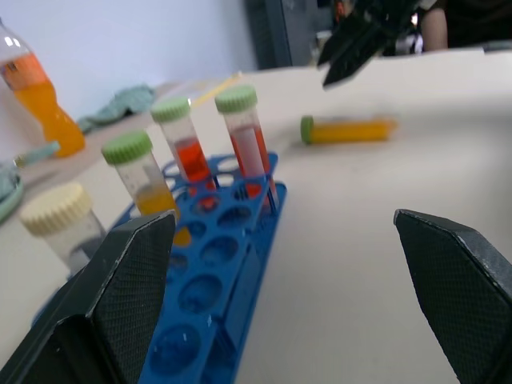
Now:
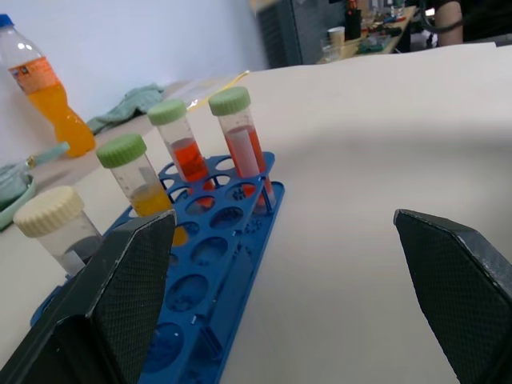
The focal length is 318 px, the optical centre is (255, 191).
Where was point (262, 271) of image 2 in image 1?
[270, 271]
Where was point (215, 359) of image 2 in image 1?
[228, 361]
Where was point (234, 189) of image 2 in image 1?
[237, 189]
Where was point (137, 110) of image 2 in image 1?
[128, 109]
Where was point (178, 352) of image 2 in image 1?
[196, 354]
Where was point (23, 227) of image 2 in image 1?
[30, 225]
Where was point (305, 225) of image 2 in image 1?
[310, 224]
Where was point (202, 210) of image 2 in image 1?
[207, 209]
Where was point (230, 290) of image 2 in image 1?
[241, 290]
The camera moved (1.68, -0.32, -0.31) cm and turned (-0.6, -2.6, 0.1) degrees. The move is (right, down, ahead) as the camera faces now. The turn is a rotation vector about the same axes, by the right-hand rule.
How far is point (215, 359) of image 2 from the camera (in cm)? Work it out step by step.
Match in image 1: (228, 361)
Lens distortion: small
With the camera's turn undone = (228, 361) rotated by (0.6, 2.6, -0.1) degrees = (243, 356)
Parallax in x = 243 - 215 = 28 px
Pixels from centre = 243 - 255 = -12 px
Depth = (focal length · move right - pixels from centre · move ahead) / parallax = (318 · 1.68 - (-12) · (-0.31)) / 28 = (534.24 - 3.72) / 28 = 530.52 / 28 = 18.9 cm
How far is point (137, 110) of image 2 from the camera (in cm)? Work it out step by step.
Match in image 1: (128, 109)
Lens distortion: small
With the camera's turn undone = (128, 109) rotated by (0.6, 2.6, -0.1) degrees = (144, 107)
Parallax in x = 144 - 137 = 7 px, too small to triangulate
Depth by eye ≈ 73.5 cm
